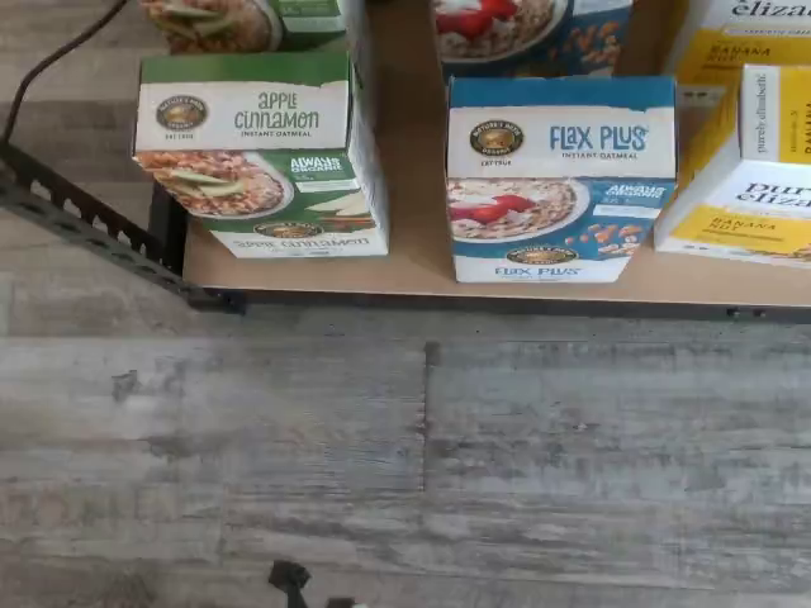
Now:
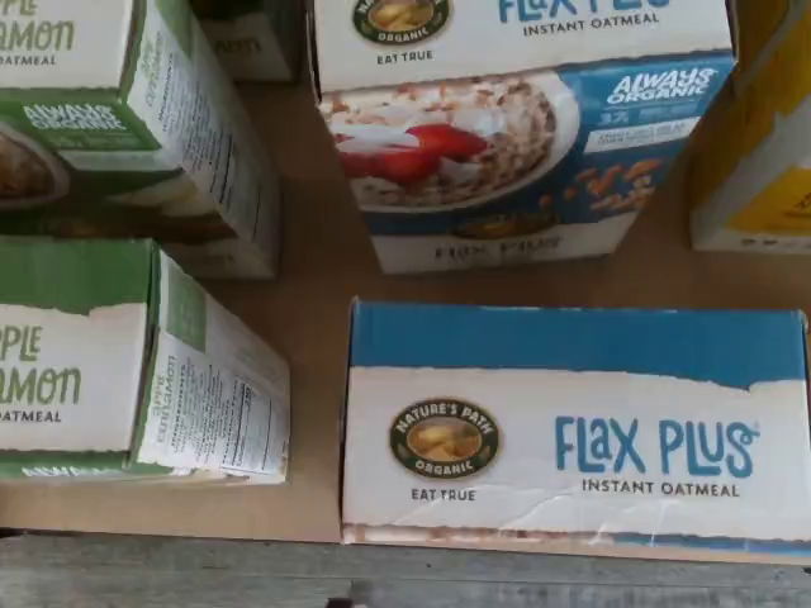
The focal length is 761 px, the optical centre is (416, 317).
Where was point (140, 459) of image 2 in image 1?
[348, 154]
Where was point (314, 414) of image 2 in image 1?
[405, 215]
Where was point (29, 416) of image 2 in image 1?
[295, 133]
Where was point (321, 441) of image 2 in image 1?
[410, 231]
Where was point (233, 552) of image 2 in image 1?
[346, 325]
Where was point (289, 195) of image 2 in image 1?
[385, 76]
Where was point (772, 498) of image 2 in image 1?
[653, 159]
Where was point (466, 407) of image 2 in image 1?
[507, 123]
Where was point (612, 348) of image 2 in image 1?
[579, 95]
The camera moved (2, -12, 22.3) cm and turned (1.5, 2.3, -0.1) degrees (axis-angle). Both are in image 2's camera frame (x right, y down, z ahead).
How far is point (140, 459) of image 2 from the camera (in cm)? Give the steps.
Match in image 1: (348, 154)
Lens distortion: small
Without the rotation = (348, 154) rotated by (-1.5, -2.3, 0.1) degrees = (318, 174)
Shift in y = 174 - 459 = -285 px
Pixels from centre = 174 - 317 = -143 px
Depth = (focal length * move down - pixels from centre * move ahead) / shift = (761 * (-12) - (-143) * 22.3) / (-285) = (-9132 - (-3188.9)) / (-285) = -5943.1 / (-285) = 20.9 cm
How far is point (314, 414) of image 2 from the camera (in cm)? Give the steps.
Match in image 1: (405, 215)
Lens distortion: small
Without the rotation = (405, 215) rotated by (-1.5, -2.3, 0.1) degrees = (375, 235)
Shift in y = 235 - 414 = -179 px
Pixels from centre = 235 - 317 = -82 px
Depth = (focal length * move down - pixels from centre * move ahead) / shift = (761 * (-12) - (-82) * 22.3) / (-179) = (-9132 - (-1828.6)) / (-179) = -7303.4 / (-179) = 40.8 cm
